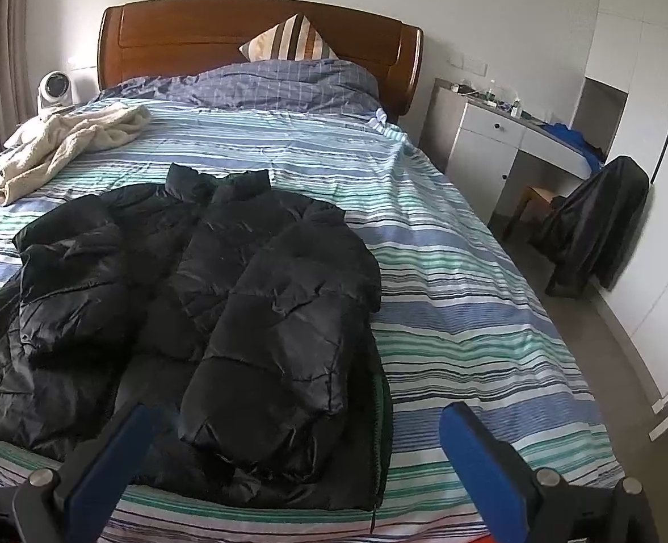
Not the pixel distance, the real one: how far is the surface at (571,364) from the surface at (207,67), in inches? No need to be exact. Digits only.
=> 78
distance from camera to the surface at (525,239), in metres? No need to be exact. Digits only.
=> 2.06
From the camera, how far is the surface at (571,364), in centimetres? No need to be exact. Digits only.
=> 49
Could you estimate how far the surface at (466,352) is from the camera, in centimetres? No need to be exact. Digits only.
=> 46
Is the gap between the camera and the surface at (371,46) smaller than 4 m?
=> yes
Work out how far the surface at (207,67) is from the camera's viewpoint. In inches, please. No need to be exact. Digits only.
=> 62
